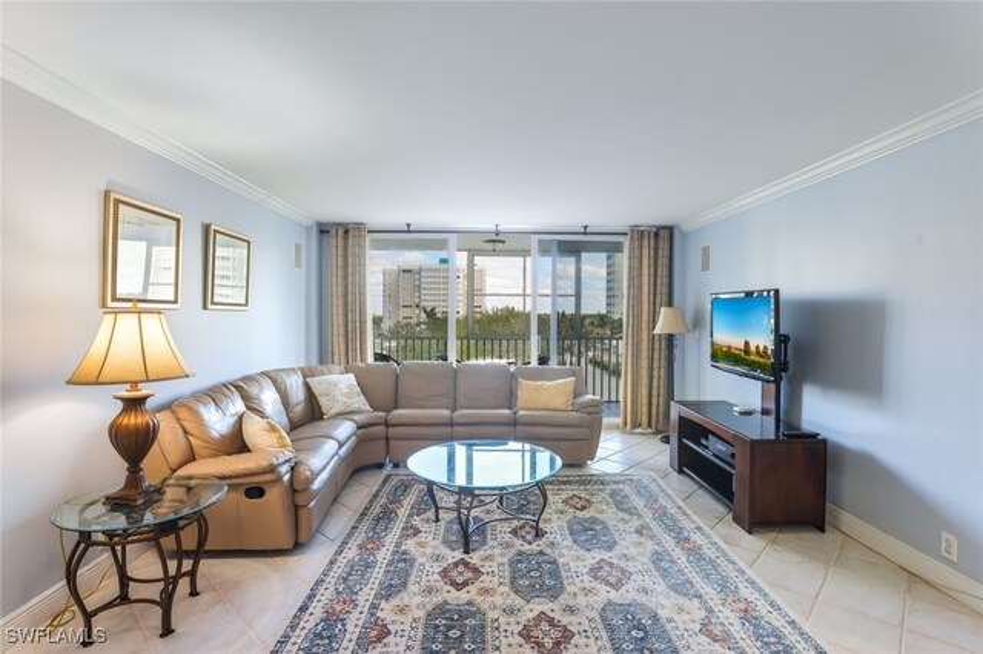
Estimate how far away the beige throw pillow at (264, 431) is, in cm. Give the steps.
Endpoints: (242, 438), (290, 438)
Physical span ≈ 28.9 cm
Apparent span = 290 − 242 = 48 px
Focal length ≈ 470 px
Distance from the camera = focal length × physical span ÷ apparent span = 470 × 28.9 ÷ 48 = 283.0 cm
